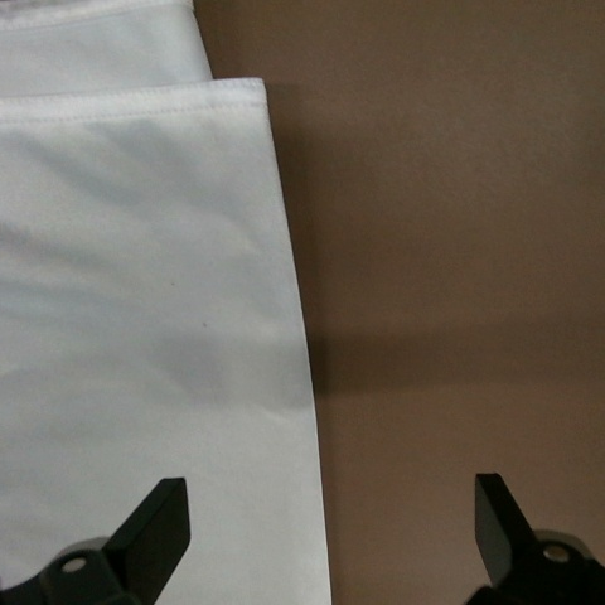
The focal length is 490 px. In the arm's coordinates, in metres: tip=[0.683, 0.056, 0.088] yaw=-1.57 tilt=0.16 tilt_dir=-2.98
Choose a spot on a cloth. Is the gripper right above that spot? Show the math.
Cloth: at (134, 349)
Going straight down, the gripper lands at: (337, 374)
Gap right in the image ≈ -0.099 m
Gap up in the image ≈ 0.018 m
Image right, in the arm's axes = (cos(yaw), sin(yaw)) = (cos(-1.57), sin(-1.57)) = (0.001, -1.000)
Image up, in the arm's axes = (-sin(yaw), cos(yaw)) = (1.000, 0.001)
Move = gap right * image right + gap up * image up = -0.099 * (0.001, -1.000) + 0.018 * (1.000, 0.001) = (0.018, 0.099) m
New position = tip + move = (0.683, 0.056) + (0.018, 0.099) = (0.701, 0.155) m
Length of the move = sqrt(0.018^2 + 0.099^2) = 0.101 m
Lined up (within 0.02 m)? 0.101 >= 0.02, so no
